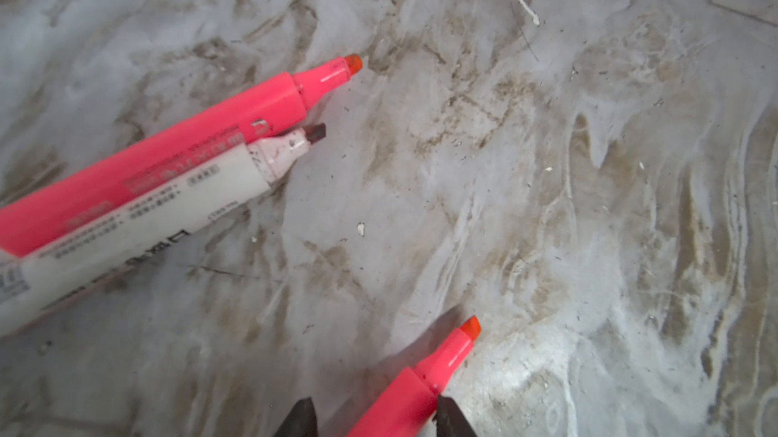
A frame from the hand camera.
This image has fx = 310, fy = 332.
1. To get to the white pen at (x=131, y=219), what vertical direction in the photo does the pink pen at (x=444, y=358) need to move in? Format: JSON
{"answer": "up"}
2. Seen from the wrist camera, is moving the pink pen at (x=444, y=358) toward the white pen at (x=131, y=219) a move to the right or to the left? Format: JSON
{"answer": "left"}
